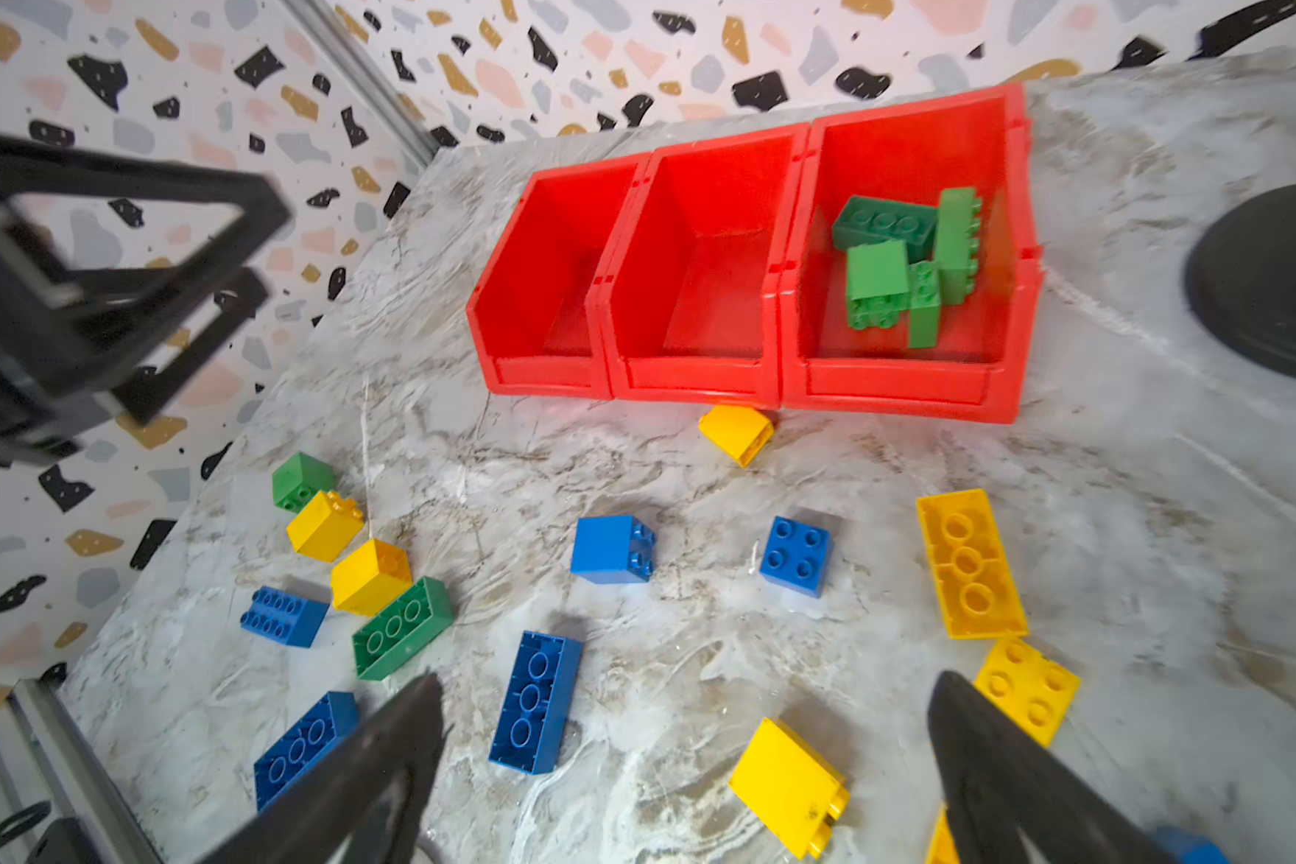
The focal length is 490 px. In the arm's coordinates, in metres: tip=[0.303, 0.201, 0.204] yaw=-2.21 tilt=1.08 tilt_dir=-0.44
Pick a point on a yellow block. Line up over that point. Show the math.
Yellow block: at (790, 784)
Going straight down, the gripper lands at: (820, 734)
Error right in the image ≈ -0.011 m
Error up in the image ≈ -0.018 m
Image right, in the arm's axes = (cos(yaw), sin(yaw)) = (cos(-2.21), sin(-2.21)) = (-0.597, -0.803)
Image up, in the arm's axes = (-sin(yaw), cos(yaw)) = (0.803, -0.597)
Move = error right × image right + error up × image up = -0.011 × (-0.597, -0.803) + (-0.018) × (0.803, -0.597) = (-0.008, 0.020) m
Goal = tip + move = (0.303, 0.201) + (-0.008, 0.020) = (0.295, 0.221) m
Length of the move = √((-0.008)² + 0.020²) = 0.022 m
Lined up before the move (within 0.02 m)? 0.022 ≥ 0.02, so no
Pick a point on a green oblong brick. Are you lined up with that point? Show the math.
Green oblong brick: at (403, 627)
Going straight down, the gripper lands at: (820, 734)
Error right in the image ≈ -0.267 m
Error up in the image ≈ 0.064 m
Image right, in the arm's axes = (cos(yaw), sin(yaw)) = (cos(-2.21), sin(-2.21)) = (-0.597, -0.803)
Image up, in the arm's axes = (-sin(yaw), cos(yaw)) = (0.803, -0.597)
Move = error right × image right + error up × image up = -0.267 × (-0.597, -0.803) + 0.064 × (0.803, -0.597) = (0.211, 0.176) m
Goal = tip + move = (0.303, 0.201) + (0.211, 0.176) = (0.514, 0.377) m
Length of the move = √(0.211² + 0.176²) = 0.275 m
Lined up (within 0.02 m)? 0.275 ≥ 0.02, so no
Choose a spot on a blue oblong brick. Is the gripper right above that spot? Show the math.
Blue oblong brick: at (536, 703)
Going straight down, the gripper lands at: (820, 734)
Error right in the image ≈ -0.160 m
Error up in the image ≈ 0.018 m
Image right, in the arm's axes = (cos(yaw), sin(yaw)) = (cos(-2.21), sin(-2.21)) = (-0.597, -0.803)
Image up, in the arm's axes = (-sin(yaw), cos(yaw)) = (0.803, -0.597)
Move = error right × image right + error up × image up = -0.160 × (-0.597, -0.803) + 0.018 × (0.803, -0.597) = (0.110, 0.118) m
Goal = tip + move = (0.303, 0.201) + (0.110, 0.118) = (0.413, 0.319) m
Length of the move = √(0.110² + 0.118²) = 0.161 m
Lined up (within 0.02 m)? 0.161 ≥ 0.02, so no
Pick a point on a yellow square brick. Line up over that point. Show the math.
Yellow square brick: at (1027, 688)
Going straight down, the gripper lands at: (820, 734)
Error right in the image ≈ 0.093 m
Error up in the image ≈ 0.013 m
Image right, in the arm's axes = (cos(yaw), sin(yaw)) = (cos(-2.21), sin(-2.21)) = (-0.597, -0.803)
Image up, in the arm's axes = (-sin(yaw), cos(yaw)) = (0.803, -0.597)
Move = error right × image right + error up × image up = 0.093 × (-0.597, -0.803) + 0.013 × (0.803, -0.597) = (-0.045, -0.082) m
Goal = tip + move = (0.303, 0.201) + (-0.045, -0.082) = (0.258, 0.119) m
Length of the move = √((-0.045)² + (-0.082)²) = 0.094 m
Lined up before the move (within 0.02 m)? 0.094 ≥ 0.02, so no
